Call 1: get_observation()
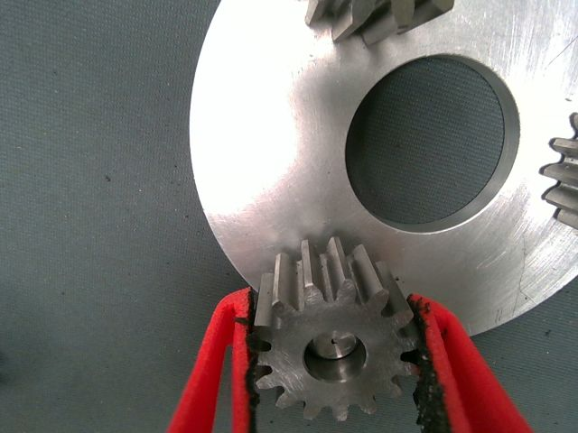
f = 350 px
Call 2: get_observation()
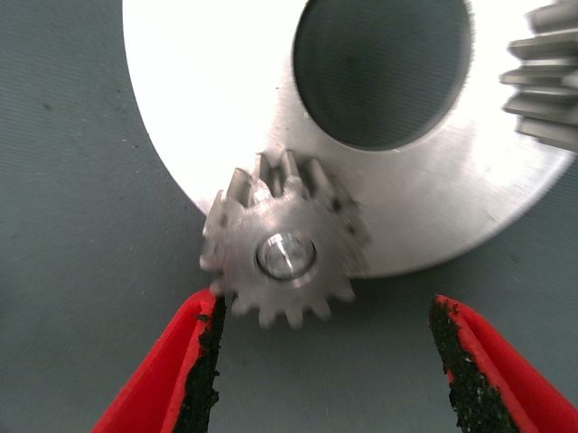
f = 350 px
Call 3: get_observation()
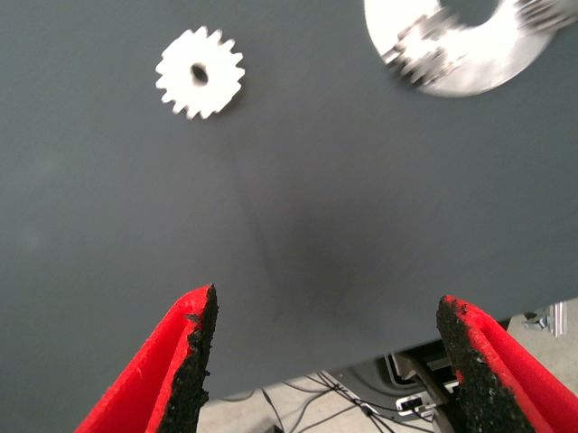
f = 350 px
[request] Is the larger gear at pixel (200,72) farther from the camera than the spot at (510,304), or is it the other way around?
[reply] The spot at (510,304)
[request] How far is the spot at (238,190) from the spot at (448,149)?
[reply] 167 mm
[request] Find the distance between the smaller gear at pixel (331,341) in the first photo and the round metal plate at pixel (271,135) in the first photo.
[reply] 58 mm
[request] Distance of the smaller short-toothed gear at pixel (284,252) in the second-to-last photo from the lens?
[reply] 85 mm
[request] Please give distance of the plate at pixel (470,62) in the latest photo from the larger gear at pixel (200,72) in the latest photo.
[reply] 190 mm
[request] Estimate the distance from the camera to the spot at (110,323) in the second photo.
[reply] 132 mm
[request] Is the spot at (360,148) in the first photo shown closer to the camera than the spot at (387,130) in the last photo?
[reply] Yes
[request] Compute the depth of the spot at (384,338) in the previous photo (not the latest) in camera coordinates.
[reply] 146 mm
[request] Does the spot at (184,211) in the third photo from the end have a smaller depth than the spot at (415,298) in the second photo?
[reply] Yes
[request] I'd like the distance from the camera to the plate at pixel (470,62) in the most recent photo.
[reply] 252 mm
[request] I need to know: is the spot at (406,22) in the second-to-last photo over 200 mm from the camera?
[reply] No
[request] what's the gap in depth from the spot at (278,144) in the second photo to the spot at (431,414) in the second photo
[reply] 63 mm
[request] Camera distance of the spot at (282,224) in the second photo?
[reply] 81 mm
